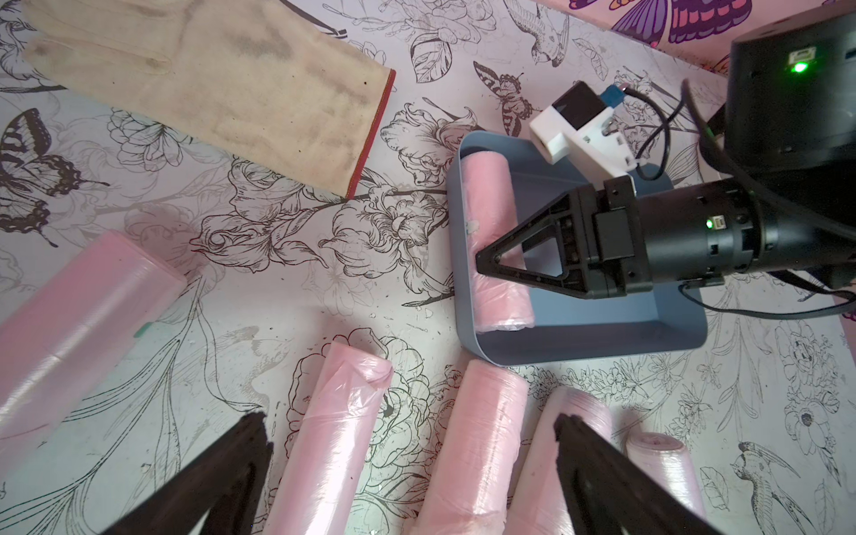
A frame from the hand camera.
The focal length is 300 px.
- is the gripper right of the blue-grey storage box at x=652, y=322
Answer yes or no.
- no
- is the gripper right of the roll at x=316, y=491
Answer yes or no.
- yes
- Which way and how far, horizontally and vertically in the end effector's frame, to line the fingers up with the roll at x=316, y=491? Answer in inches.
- left 2 in, then down 4 in
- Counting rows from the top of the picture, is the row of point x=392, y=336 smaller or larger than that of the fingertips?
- smaller
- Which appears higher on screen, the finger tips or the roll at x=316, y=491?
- the finger tips
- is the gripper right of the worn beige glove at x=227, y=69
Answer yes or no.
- yes
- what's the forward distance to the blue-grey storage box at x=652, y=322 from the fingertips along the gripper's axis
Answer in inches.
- 8 in
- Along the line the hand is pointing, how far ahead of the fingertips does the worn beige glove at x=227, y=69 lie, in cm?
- 20 cm
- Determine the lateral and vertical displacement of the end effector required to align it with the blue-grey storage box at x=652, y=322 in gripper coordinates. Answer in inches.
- right 10 in, then down 5 in
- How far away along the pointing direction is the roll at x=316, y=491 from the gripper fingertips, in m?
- 0.03 m
